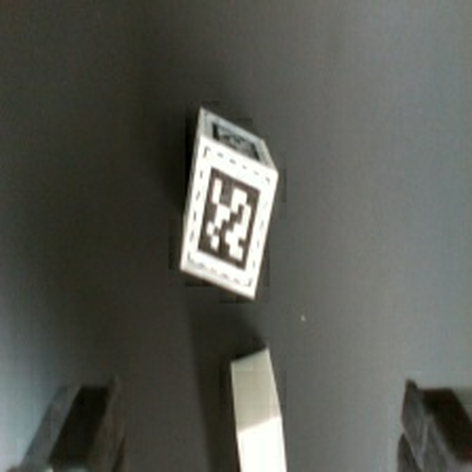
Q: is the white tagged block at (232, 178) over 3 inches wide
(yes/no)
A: no
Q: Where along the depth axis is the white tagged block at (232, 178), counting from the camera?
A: The white tagged block at (232, 178) sits about 124 millimeters away.
